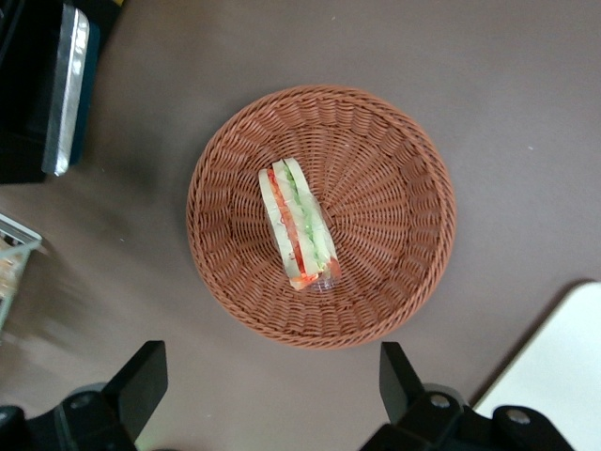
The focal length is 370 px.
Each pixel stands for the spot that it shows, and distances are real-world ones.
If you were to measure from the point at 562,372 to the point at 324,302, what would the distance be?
313mm

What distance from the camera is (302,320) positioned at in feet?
1.450

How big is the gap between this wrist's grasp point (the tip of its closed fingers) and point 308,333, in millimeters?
276

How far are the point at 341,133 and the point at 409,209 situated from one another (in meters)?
0.119

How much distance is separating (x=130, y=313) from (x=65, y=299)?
0.315ft

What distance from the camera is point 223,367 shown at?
1.662ft

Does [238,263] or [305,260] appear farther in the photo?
[238,263]

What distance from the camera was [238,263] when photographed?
1.487 feet

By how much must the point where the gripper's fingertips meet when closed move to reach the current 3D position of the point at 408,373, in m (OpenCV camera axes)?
(0.047, -0.005, -0.044)

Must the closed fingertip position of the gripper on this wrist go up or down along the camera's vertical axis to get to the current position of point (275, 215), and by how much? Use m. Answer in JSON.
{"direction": "up", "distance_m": 0.067}

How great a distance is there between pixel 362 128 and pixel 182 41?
0.233 metres

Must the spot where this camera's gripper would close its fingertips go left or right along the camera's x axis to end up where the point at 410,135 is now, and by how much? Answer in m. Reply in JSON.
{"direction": "right", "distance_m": 0.120}

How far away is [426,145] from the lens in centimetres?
36.7

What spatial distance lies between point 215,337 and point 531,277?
1.348ft

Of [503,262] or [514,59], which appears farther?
[503,262]

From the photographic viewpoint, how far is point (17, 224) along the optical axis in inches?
19.23

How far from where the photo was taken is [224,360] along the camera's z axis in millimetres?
504

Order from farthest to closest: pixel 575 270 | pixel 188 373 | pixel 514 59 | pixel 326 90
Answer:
pixel 188 373 → pixel 575 270 → pixel 514 59 → pixel 326 90

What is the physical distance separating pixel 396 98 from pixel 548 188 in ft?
0.670

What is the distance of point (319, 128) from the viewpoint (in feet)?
1.370

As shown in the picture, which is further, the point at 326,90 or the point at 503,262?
the point at 503,262

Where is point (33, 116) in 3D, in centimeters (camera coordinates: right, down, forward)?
(-28.9, -12.1, 38.7)

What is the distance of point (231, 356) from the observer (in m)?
0.502

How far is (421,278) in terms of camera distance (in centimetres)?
40.3

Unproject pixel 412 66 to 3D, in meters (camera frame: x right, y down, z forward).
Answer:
(0.123, -0.183, 0.405)

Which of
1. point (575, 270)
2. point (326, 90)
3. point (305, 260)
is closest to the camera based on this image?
point (305, 260)

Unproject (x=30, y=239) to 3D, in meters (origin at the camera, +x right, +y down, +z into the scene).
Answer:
(-0.362, 0.012, 0.481)
